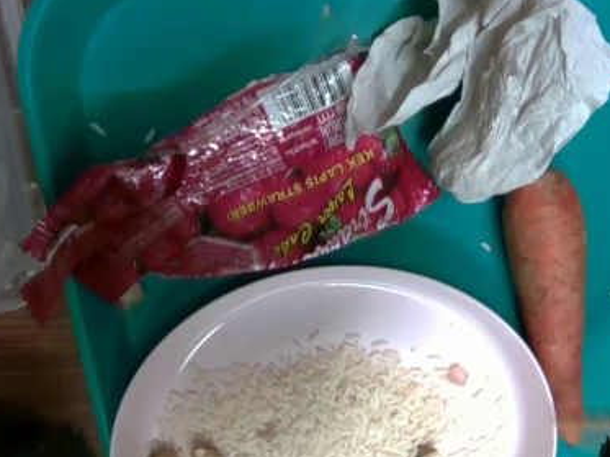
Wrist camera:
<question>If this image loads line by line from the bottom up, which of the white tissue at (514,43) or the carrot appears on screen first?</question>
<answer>the carrot</answer>
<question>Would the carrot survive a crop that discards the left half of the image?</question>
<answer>yes</answer>
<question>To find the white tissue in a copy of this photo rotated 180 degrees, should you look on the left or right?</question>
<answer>left</answer>
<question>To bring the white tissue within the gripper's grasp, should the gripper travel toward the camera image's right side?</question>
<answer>yes</answer>
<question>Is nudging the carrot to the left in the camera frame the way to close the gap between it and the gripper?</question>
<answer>yes</answer>
